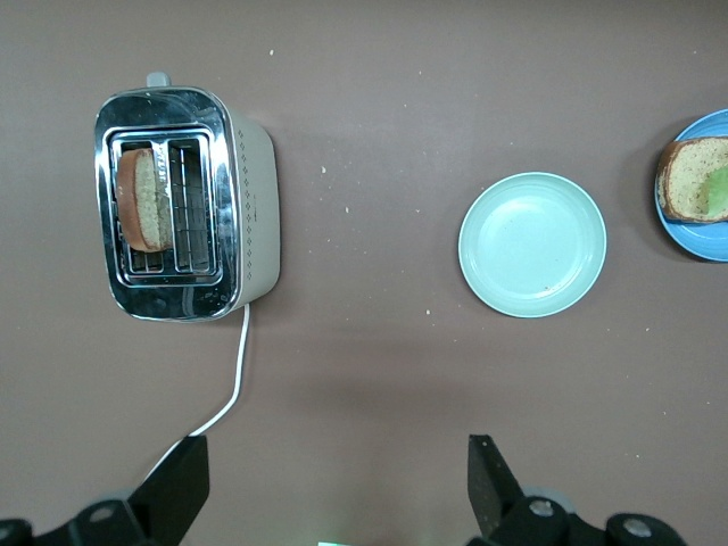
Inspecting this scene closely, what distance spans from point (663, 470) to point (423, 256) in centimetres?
47.7

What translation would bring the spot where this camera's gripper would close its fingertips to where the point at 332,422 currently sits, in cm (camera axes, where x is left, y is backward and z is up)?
(4.3, -50.6, -15.9)

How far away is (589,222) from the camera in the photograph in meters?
0.59

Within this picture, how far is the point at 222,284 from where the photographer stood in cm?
46.9

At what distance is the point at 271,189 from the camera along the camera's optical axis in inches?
22.92

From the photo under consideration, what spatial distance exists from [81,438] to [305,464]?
366 mm

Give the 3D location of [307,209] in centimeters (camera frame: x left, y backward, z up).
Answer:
(8.6, -63.3, 9.7)

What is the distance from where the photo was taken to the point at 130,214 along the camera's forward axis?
41.8 centimetres

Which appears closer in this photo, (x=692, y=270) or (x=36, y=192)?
(x=692, y=270)

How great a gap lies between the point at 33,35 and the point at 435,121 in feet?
1.92

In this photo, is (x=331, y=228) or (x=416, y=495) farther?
(x=416, y=495)

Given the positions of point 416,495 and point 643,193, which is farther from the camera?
point 416,495

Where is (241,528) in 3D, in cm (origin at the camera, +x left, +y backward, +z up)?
(20.3, -70.4, -40.4)

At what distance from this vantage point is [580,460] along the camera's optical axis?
25.67 inches

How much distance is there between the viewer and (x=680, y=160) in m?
0.55

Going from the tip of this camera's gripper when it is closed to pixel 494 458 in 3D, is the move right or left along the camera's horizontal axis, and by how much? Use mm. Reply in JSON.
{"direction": "right", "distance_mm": 48}

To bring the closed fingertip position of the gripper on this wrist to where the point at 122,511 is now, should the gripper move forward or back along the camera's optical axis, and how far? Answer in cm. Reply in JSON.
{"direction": "back", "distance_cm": 5.9}

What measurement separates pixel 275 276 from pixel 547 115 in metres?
0.43

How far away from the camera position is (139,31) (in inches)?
24.32

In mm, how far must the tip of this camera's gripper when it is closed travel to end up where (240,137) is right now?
407

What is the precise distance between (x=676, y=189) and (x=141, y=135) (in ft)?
2.10

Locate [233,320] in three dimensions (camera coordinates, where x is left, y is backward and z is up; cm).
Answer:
(20.1, -66.1, -6.4)

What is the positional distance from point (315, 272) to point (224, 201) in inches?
8.39

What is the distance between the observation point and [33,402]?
2.300ft

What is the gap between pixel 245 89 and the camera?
2.028 ft
